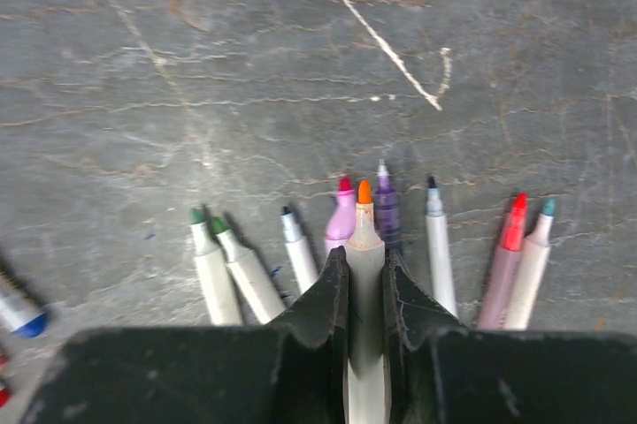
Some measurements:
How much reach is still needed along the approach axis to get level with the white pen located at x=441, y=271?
1.0 centimetres
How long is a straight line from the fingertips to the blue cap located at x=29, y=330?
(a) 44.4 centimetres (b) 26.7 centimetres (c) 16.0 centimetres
(c) 16.0 centimetres
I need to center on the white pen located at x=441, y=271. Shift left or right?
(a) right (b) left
(a) right
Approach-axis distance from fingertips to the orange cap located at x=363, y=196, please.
2.5 centimetres
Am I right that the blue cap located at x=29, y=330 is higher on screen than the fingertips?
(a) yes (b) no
(b) no
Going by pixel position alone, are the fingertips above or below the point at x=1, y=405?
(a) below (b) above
(b) above
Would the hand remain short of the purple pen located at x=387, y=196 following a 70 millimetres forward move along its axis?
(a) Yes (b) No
(b) No
